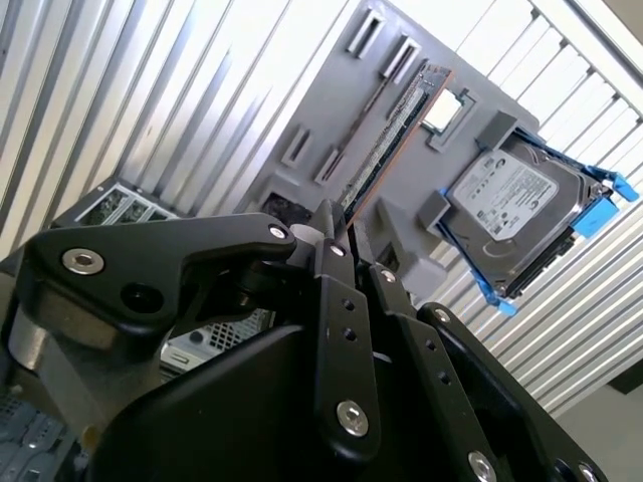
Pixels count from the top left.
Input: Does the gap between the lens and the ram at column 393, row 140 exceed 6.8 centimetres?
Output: Yep.
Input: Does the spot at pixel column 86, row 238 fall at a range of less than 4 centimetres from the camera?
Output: Nope.
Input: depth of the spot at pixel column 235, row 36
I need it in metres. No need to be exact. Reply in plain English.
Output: Measured from the camera, the spot at pixel column 235, row 36 is 0.34 metres away.
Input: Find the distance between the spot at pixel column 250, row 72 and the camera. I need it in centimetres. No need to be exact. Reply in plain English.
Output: The camera is separated from the spot at pixel column 250, row 72 by 35 centimetres.
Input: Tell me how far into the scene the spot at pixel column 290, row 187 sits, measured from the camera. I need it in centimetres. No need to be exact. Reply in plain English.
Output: The spot at pixel column 290, row 187 sits 40 centimetres from the camera.
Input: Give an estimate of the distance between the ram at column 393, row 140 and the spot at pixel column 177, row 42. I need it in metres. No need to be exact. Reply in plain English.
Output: distance from the ram at column 393, row 140 to the spot at pixel column 177, row 42 is roughly 0.28 metres
